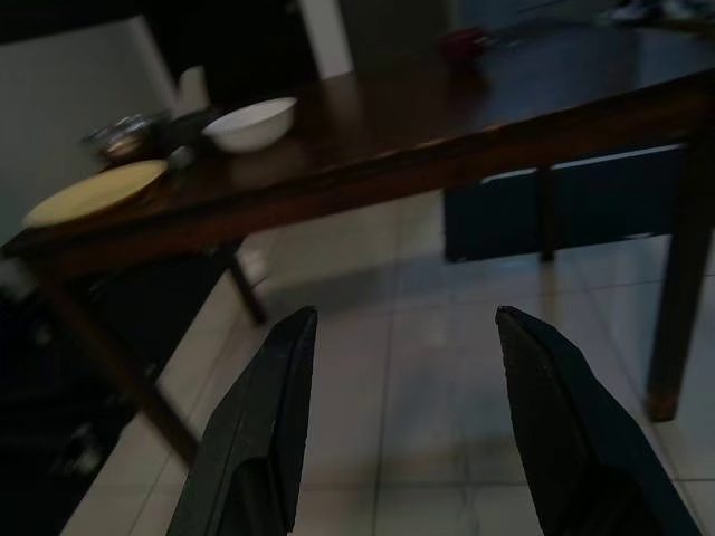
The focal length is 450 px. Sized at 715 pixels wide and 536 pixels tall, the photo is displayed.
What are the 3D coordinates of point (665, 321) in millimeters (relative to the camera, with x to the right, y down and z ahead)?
(488, 92, 712)

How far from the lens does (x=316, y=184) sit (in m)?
0.55

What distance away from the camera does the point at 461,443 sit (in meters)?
0.89

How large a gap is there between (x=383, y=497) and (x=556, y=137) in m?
0.70

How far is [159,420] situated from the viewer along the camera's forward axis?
81.1cm

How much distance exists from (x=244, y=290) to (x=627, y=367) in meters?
0.98

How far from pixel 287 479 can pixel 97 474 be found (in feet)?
4.11

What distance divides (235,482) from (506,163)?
0.53 meters

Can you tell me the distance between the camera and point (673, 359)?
0.74 meters

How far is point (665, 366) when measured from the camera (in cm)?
75.4

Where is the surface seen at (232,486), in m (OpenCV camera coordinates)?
(-0.018, 0.032, 0.065)

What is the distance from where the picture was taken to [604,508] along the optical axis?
2.94 inches

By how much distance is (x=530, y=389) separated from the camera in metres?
0.09

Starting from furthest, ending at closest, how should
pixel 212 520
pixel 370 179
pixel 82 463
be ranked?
pixel 82 463, pixel 370 179, pixel 212 520

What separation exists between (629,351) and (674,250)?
397mm

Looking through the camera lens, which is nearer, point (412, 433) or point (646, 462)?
point (646, 462)

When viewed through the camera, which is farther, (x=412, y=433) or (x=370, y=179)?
(x=412, y=433)

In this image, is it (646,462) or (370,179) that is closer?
(646,462)

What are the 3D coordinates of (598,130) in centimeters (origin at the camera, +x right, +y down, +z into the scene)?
(27.9, -15.3, 52.1)

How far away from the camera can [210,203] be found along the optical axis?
0.57m

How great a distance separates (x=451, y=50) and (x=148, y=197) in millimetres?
559

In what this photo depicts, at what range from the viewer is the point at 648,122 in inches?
20.43

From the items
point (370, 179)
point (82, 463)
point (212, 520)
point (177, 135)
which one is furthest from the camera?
point (82, 463)
